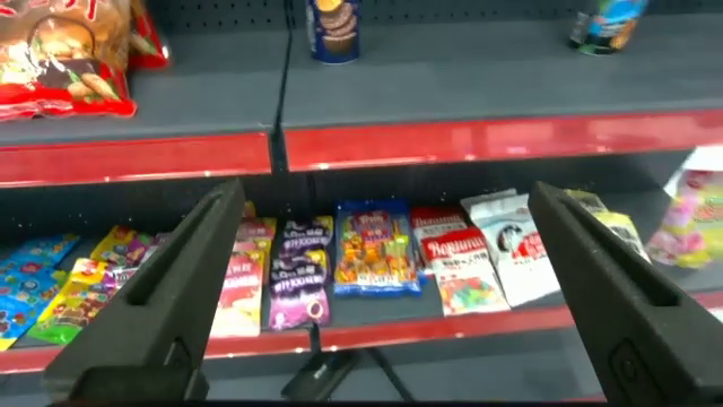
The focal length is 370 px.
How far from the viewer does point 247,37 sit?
1.797 ft

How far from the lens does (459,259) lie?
695 mm

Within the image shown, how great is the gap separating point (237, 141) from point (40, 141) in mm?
193

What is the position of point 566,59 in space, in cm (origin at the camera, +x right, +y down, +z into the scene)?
(26.1, -19.6, 46.4)

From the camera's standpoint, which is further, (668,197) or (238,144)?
(668,197)

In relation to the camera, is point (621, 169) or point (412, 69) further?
point (621, 169)

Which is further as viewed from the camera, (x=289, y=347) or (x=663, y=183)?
(x=663, y=183)

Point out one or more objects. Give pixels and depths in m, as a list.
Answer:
- snack packets [374, 250]: 0.716 m

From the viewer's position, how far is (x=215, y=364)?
3.113 ft

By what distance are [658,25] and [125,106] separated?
30.01 inches

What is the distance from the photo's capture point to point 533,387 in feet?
3.057

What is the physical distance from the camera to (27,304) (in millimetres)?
721

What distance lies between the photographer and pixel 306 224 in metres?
0.772

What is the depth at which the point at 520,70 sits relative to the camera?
1.448 feet

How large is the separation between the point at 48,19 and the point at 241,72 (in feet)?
0.643

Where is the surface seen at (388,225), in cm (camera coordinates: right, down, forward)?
(5.6, 2.4, 75.6)

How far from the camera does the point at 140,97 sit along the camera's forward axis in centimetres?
41.8

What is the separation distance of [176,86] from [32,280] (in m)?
0.618
